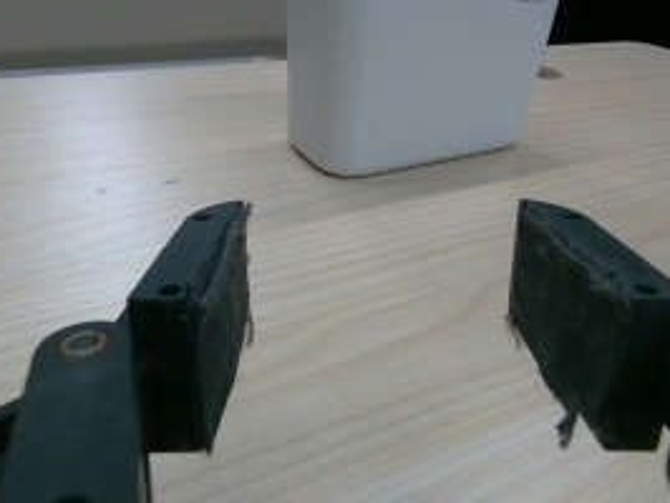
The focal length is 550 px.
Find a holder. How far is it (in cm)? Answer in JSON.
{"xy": [421, 51], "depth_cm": 26.9}
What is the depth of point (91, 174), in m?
0.277
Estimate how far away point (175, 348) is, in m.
0.071
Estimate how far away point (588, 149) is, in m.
0.353
